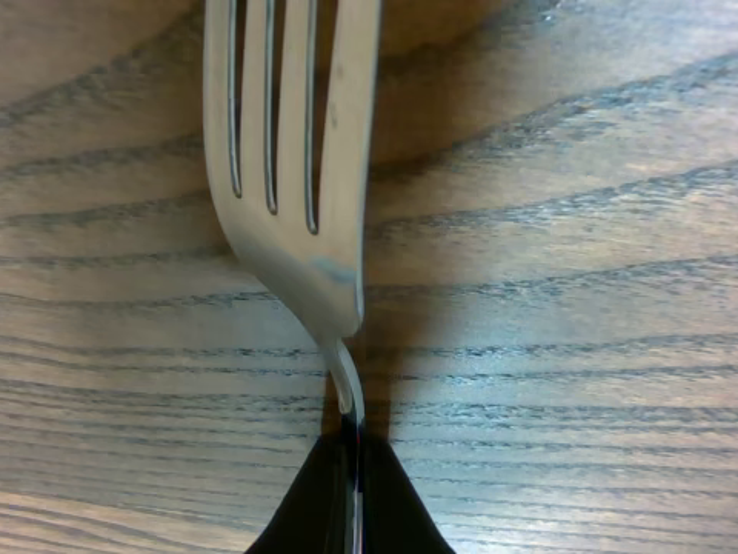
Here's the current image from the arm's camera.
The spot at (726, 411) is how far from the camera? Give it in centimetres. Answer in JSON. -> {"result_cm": 8.3}
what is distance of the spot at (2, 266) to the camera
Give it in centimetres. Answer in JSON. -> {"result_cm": 7.8}
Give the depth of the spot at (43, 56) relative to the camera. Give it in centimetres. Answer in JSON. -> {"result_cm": 5.9}
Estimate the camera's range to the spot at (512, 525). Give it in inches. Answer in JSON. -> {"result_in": 4.2}
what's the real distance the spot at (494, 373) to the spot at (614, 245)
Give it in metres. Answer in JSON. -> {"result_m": 0.028}
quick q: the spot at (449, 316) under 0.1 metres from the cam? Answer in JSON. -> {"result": true}
